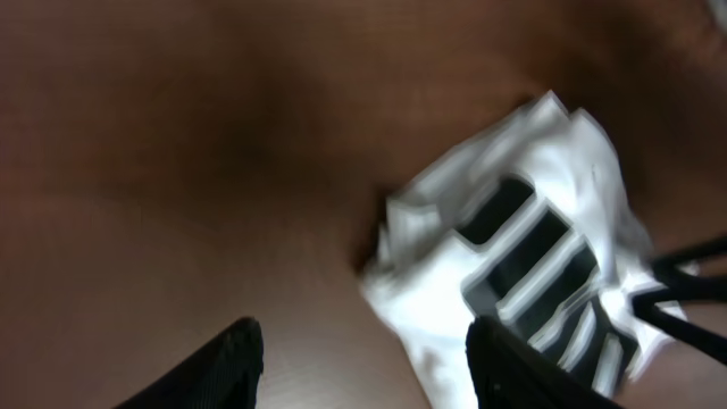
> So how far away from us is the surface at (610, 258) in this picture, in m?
Approx. 0.221 m.
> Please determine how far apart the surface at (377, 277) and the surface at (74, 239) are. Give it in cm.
Approx. 17.1 cm.
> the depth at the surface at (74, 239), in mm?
Approx. 200 mm.
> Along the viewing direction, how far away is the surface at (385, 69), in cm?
Approx. 26.7 cm.
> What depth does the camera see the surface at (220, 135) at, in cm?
Approx. 23.0 cm.
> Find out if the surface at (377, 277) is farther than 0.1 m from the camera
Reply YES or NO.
YES.
